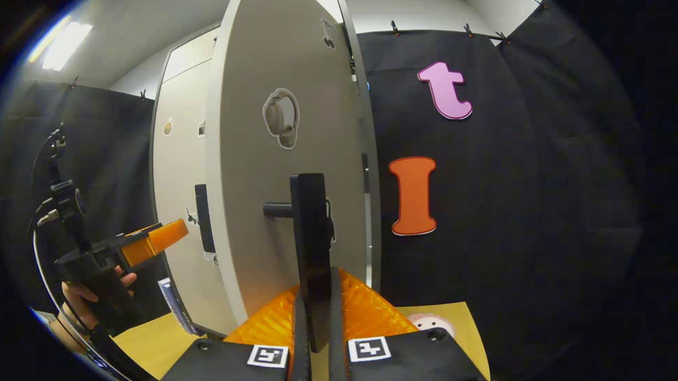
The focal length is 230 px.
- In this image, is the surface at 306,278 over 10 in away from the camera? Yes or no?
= No
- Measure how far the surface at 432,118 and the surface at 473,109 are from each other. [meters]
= 0.170
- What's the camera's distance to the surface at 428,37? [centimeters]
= 65.1
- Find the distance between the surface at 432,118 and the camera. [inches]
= 26.8
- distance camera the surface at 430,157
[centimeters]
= 69.0
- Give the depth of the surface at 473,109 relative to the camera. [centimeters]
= 63.6
